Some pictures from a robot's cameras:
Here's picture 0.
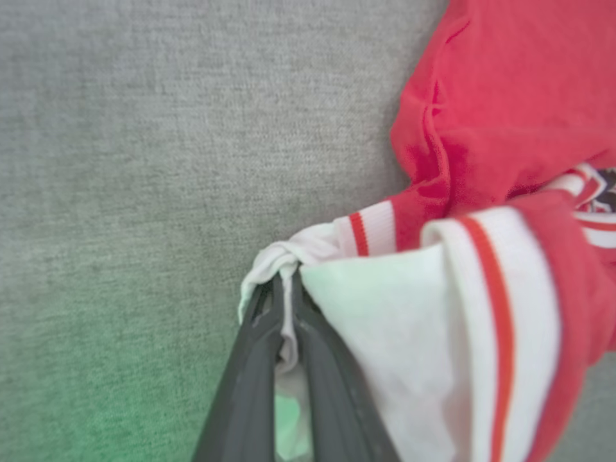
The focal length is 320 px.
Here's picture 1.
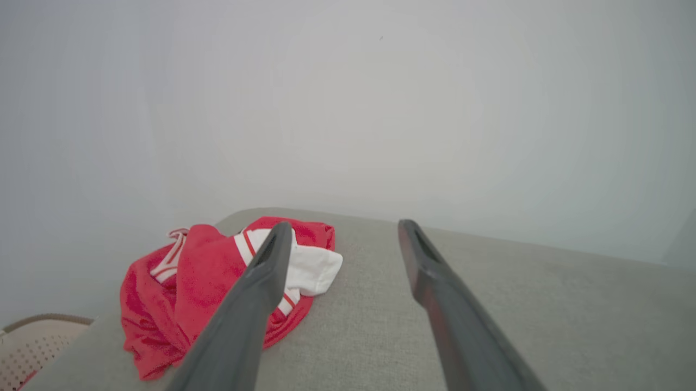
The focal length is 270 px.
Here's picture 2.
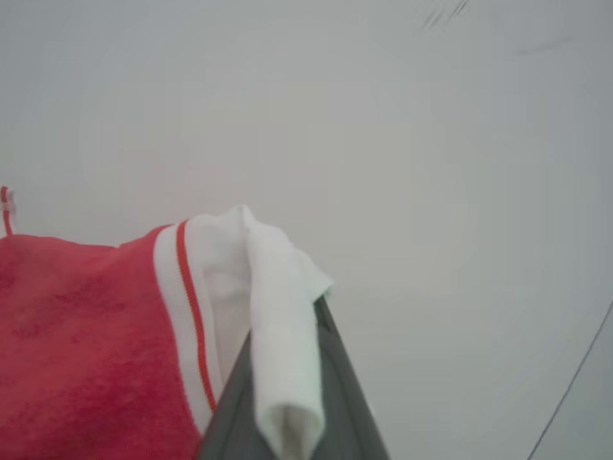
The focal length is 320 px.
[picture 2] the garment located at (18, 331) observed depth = 182 millimetres
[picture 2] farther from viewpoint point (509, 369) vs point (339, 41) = point (509, 369)
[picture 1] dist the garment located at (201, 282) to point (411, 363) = 205 millimetres
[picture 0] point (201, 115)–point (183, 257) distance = 45 millimetres
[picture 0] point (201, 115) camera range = 96 millimetres
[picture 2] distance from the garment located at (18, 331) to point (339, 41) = 324 millimetres
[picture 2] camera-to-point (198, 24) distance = 277 millimetres
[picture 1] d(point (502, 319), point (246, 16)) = 681 millimetres
